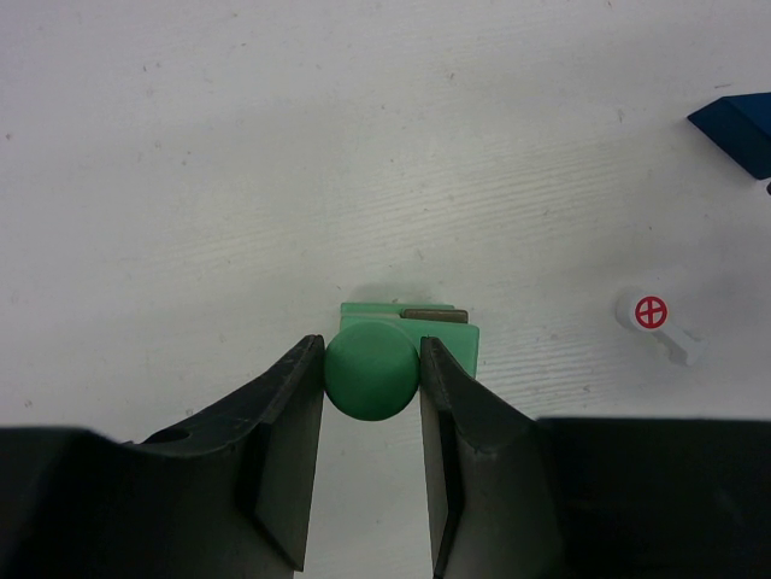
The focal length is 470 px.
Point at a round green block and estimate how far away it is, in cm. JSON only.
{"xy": [370, 362], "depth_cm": 13.7}
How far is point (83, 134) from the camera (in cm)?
26.3
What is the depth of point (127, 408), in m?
0.26
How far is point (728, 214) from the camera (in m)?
0.27
